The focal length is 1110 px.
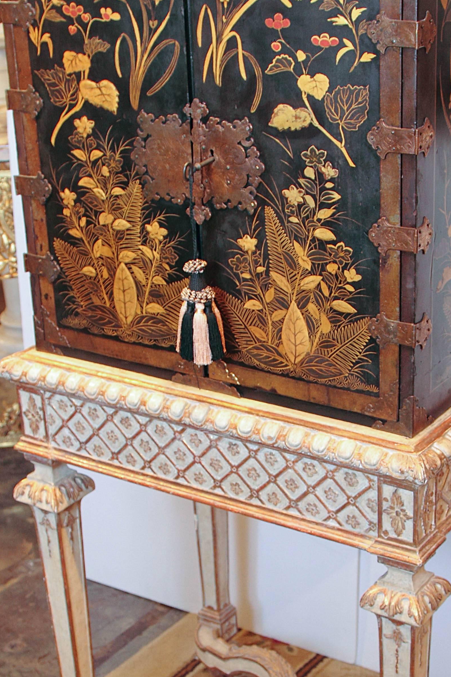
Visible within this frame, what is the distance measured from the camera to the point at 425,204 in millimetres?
1435

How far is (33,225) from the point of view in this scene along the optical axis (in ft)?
6.05

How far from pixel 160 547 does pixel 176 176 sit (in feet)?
4.27

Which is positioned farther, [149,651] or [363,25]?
[149,651]

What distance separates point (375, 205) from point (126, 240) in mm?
445

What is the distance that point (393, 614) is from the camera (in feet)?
5.15

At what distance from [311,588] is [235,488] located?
2.82ft

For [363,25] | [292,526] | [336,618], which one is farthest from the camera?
[336,618]

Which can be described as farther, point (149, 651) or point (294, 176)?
point (149, 651)

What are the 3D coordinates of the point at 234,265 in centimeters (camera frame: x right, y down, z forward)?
(1, -11, 162)

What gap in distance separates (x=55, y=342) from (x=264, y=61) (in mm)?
643

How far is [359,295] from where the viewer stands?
4.94 feet

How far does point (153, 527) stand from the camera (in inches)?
105

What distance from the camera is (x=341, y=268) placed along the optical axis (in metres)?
1.51

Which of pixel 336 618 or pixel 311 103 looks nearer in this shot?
pixel 311 103

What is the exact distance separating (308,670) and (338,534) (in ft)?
3.18

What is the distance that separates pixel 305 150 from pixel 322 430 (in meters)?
0.39

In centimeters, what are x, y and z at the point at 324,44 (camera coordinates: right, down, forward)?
(13, -37, 143)

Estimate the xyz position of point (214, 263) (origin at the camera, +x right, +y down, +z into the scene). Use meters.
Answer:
(-0.02, -0.11, 1.64)

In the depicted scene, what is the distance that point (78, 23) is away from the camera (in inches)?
65.6

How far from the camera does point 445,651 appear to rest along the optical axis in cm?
232

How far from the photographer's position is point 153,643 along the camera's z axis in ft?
8.53

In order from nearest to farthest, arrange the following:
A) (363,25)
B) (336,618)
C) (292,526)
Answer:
(363,25) → (292,526) → (336,618)
